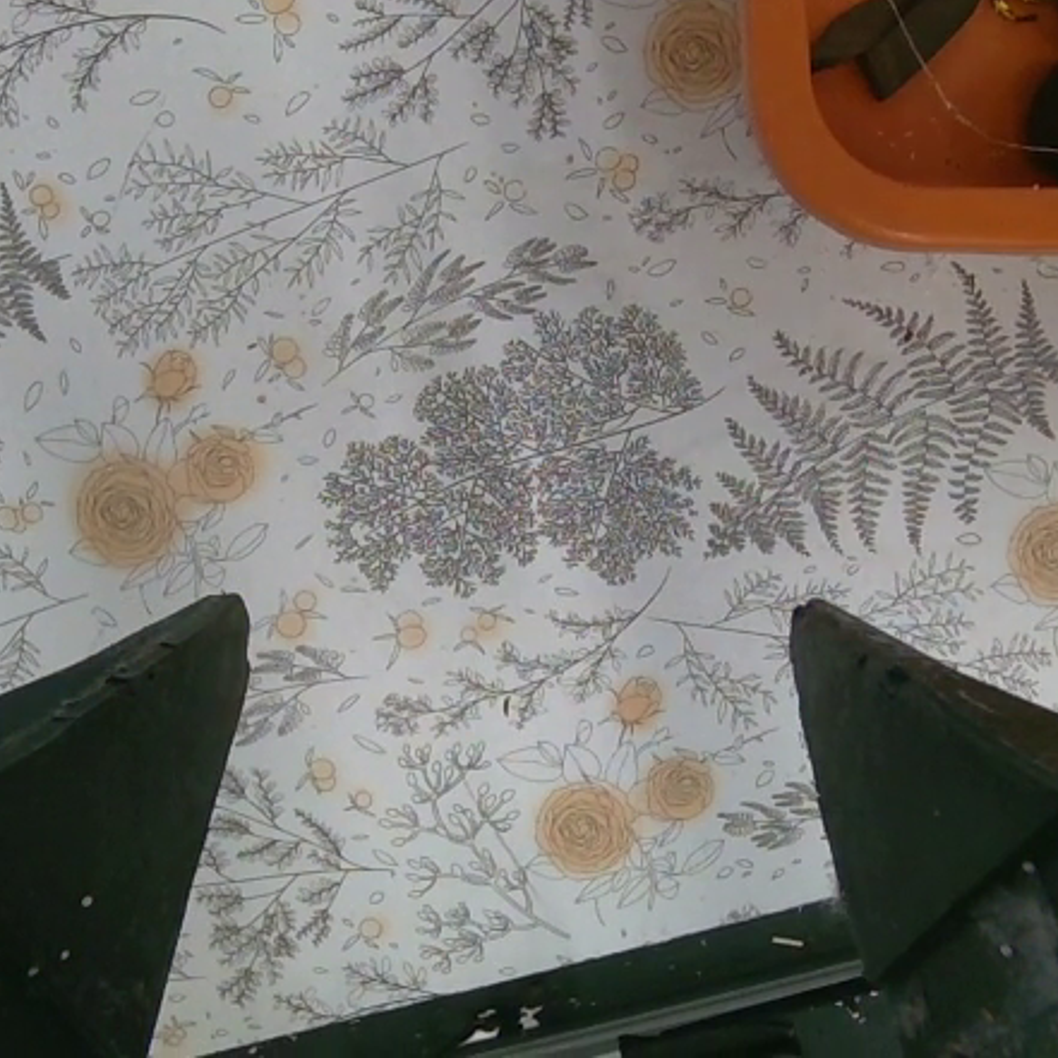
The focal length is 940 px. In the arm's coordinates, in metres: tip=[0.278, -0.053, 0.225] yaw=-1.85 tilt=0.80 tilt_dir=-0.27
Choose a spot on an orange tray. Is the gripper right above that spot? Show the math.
Orange tray: pixel (915, 207)
Spot straight below the gripper: (526, 506)
Offset right in the picture ≈ 0.102 m
Offset up in the picture ≈ 0.090 m
Picture right, in the arm's axes = (cos(yaw), sin(yaw)) = (cos(-1.85), sin(-1.85)) = (-0.276, -0.961)
Picture up, in the arm's axes = (-sin(yaw), cos(yaw)) = (0.961, -0.276)
Move = offset right × picture right + offset up × picture up = 0.102 × (-0.276, -0.961) + 0.090 × (0.961, -0.276) = (0.058, -0.123) m
New position = tip + move = (0.278, -0.053) + (0.058, -0.123) = (0.336, -0.176) m
Length of the move = √(0.058² + (-0.123)²) = 0.136 m
Lined up (within 0.02 m)? 0.136 ≥ 0.02, so no
